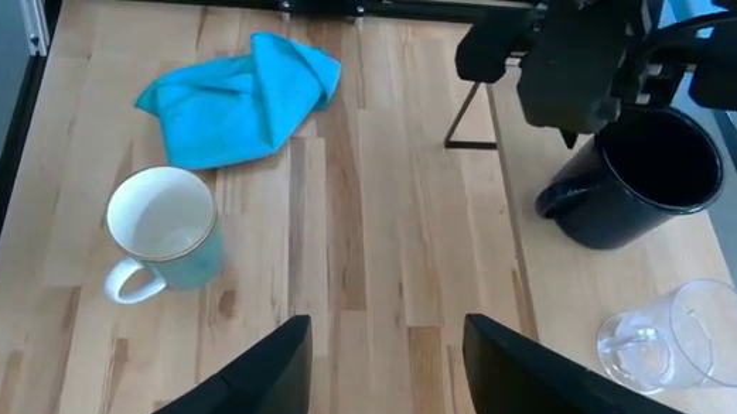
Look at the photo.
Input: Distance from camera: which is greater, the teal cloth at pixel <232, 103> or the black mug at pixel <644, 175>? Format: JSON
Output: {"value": "teal cloth"}
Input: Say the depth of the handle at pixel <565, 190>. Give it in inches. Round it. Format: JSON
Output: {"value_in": 15}
